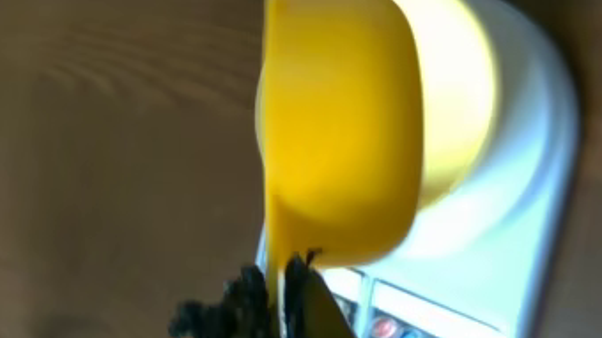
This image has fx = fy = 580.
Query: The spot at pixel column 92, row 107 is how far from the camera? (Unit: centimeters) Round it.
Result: It's roughly 50 cm from the lens.
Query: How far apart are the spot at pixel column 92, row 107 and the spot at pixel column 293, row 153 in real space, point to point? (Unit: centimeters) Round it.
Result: The distance is about 44 cm.
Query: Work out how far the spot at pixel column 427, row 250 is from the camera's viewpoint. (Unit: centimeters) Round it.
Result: Roughly 30 cm.
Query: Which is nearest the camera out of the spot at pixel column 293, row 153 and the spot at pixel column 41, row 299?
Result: The spot at pixel column 293, row 153 is closest.
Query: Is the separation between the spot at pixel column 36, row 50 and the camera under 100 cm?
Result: Yes.
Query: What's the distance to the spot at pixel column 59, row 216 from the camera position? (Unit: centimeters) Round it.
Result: It's about 51 cm away.
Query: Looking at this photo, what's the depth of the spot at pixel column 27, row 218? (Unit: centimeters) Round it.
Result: Estimated at 53 cm.
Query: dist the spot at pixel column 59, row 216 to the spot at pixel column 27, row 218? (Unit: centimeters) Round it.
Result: My estimate is 5 cm.
